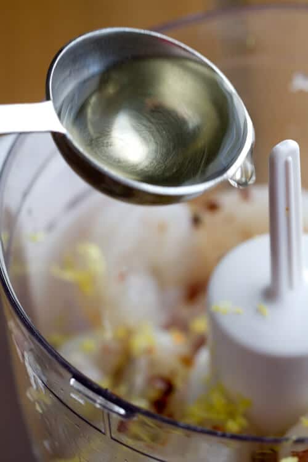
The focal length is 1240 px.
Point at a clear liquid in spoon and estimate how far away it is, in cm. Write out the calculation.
Pixel: (157, 121)
Opposite edges: (62, 108), (243, 132)
Span in pixels = √((243 − 62)² + (132 − 108)²) = 183 px
True span ≈ 4.1 cm
Depth = focal length × true span ÷ span in pixels = 1240 × 4.1 ÷ 183 = 27.8 cm
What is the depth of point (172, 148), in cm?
27.4
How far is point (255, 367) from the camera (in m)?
0.288
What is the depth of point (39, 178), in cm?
32.3
